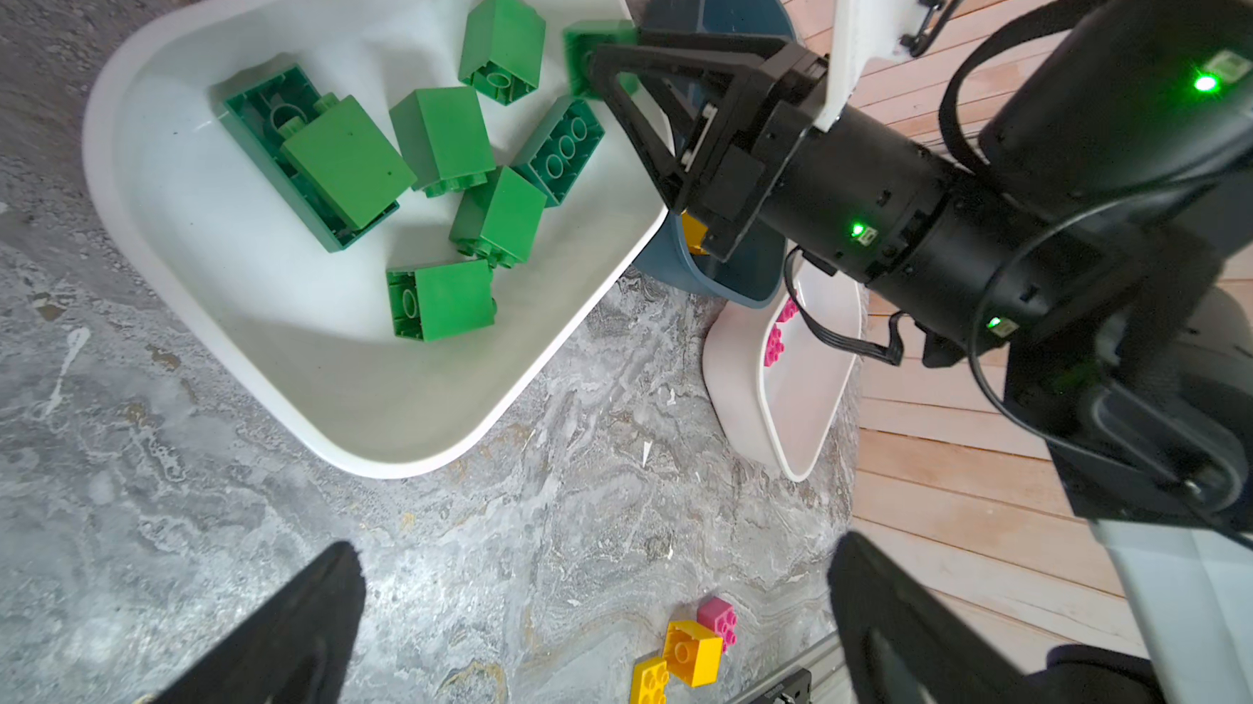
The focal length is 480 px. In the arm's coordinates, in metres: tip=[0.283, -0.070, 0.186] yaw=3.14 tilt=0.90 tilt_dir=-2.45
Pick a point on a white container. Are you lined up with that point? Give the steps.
White container: at (382, 448)
Where the gripper would land if lowered vertically: (374, 455)
Gap right in the picture: about 0.008 m
Gap up in the picture: about -0.002 m
Picture right, in the arm's axes = (cos(yaw), sin(yaw)) = (cos(3.14), sin(3.14)) = (-1.000, 0.002)
Picture up, in the arm's axes = (-sin(yaw), cos(yaw)) = (-0.002, -1.000)
Move = gap right * picture right + gap up * picture up = 0.008 * (-1.000, 0.002) + (-0.002) * (-0.002, -1.000) = (-0.008, 0.002) m
Goal = tip + move = (0.283, -0.070) + (-0.008, 0.002) = (0.275, -0.068) m
Distance to move = sqrt((-0.008)^2 + 0.002^2) = 0.008 m
Lined up (within 0.02 m)? 0.008 < 0.02, so yes
